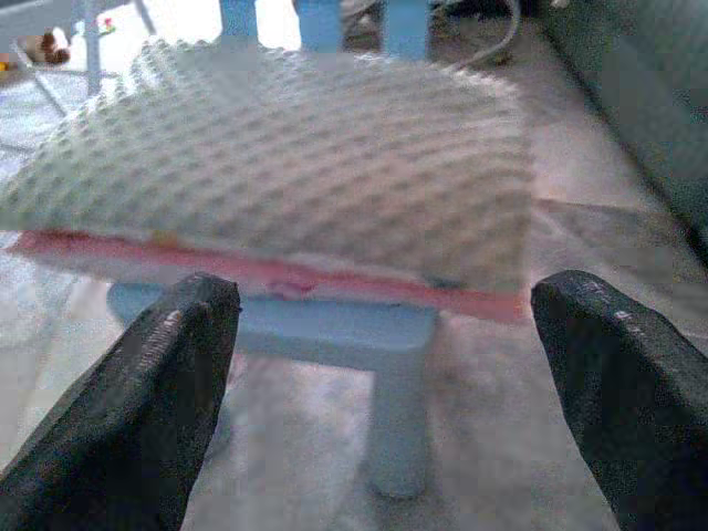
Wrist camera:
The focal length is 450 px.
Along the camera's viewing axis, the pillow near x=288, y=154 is 31.7 cm out.
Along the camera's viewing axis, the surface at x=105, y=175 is 32.0 cm out.
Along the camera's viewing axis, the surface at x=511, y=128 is 34.0 cm out.
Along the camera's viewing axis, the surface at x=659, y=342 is 6.8 cm out.
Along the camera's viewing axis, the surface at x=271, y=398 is 63.6 cm out.
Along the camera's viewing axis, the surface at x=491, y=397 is 62.9 cm out.
